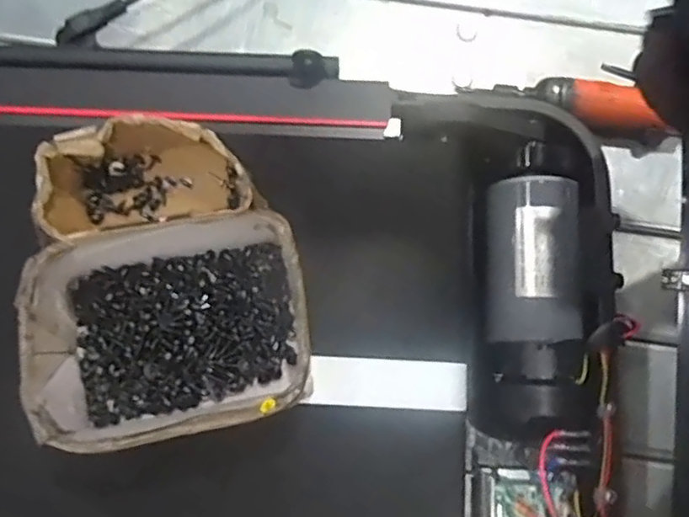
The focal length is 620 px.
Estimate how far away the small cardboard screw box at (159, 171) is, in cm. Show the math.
Opposite edges: (31, 208), (249, 175)
Physical size ~ 16.0 cm
Size in pixels = sqrt((249 - 31)**2 + (208 - 175)**2) = 220 px
Distance = focal length * physical size / size in pixels = 620 * 16.0 / 220 = 45.1 cm
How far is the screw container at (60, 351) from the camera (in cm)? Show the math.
Opposite edges: (18, 358), (306, 308)
Physical size ~ 20.4 cm
Size in pixels = sqrt((306 - 18)**2 + (358 - 308)**2) = 292 px
Distance = focal length * physical size / size in pixels = 620 * 20.4 / 292 = 43.3 cm
